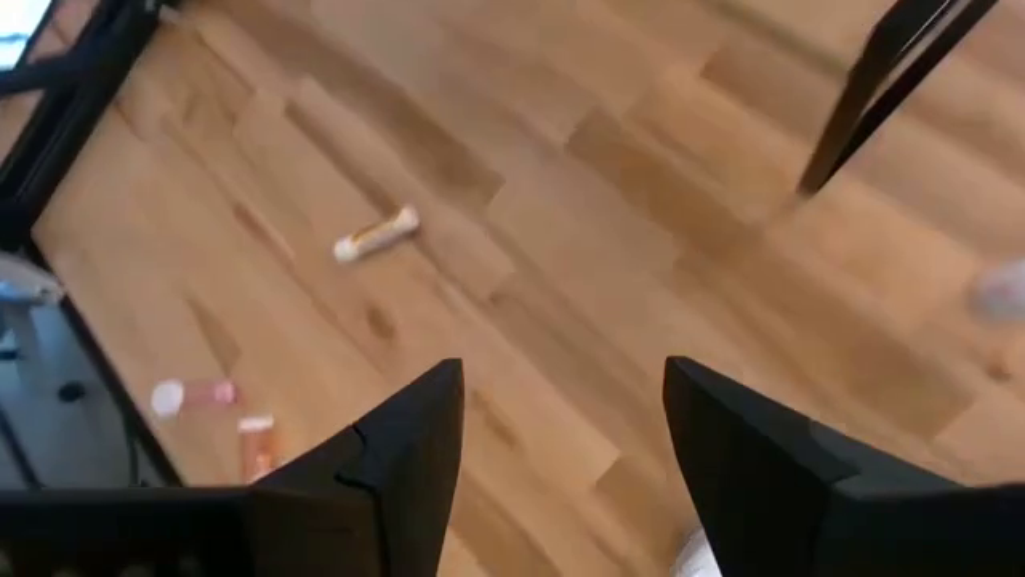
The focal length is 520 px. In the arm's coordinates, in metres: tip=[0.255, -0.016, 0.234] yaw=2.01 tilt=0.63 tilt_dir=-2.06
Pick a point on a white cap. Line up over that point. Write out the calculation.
White cap: pixel (168, 391)
Where the gripper would land: (691, 365)
Gap right in the picture: about -0.392 m
Gap up in the picture: about -0.025 m
Picture right, in the arm's axes = (cos(yaw), sin(yaw)) = (cos(2.01), sin(2.01)) = (-0.425, 0.905)
Picture up, in the arm's axes = (-sin(yaw), cos(yaw)) = (-0.905, -0.425)
Move = gap right * picture right + gap up * picture up = -0.392 * (-0.425, 0.905) + (-0.025) * (-0.905, -0.425) = (0.189, -0.344) m
Goal = tip + move = (0.255, -0.016) + (0.189, -0.344) = (0.444, -0.360) m
Length of the move = sqrt(0.189^2 + (-0.344)^2) = 0.393 m
Lined up to begin with (within 0.02 m)? 0.393 >= 0.02, so no
